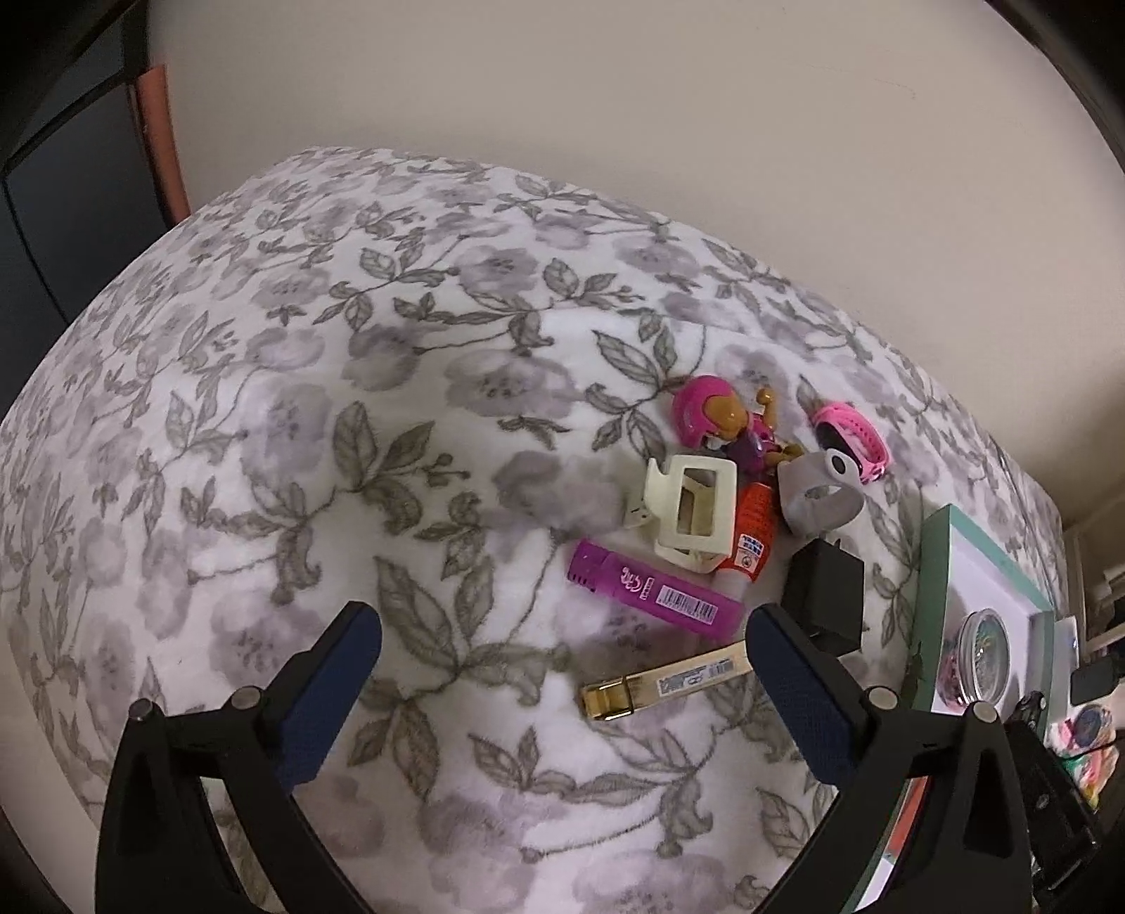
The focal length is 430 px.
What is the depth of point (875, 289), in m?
0.322
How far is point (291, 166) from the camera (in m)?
0.404
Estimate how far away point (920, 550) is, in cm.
22.7
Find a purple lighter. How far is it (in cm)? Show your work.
Position in the image: (677, 601)
Edges: (647, 612), (663, 572)
Size in pixels = √((663 - 647)² + (612 - 572)²) = 43 px
Actual size ≈ 1.9 cm
Depth = focal length · actual size / size in pixels = 430 · 1.9 / 43 = 19.0 cm
